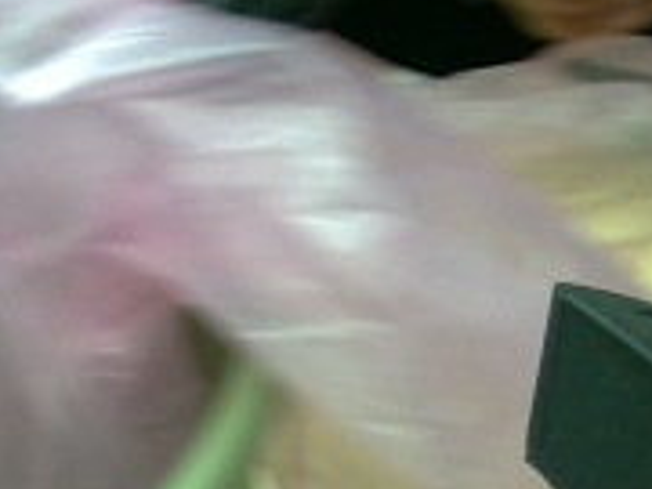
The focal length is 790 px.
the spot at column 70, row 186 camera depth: 15.2 centimetres
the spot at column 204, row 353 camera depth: 16.8 centimetres
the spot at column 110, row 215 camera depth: 15.2 centimetres
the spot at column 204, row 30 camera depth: 16.1 centimetres
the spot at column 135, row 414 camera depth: 16.4 centimetres
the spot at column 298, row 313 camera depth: 14.6 centimetres
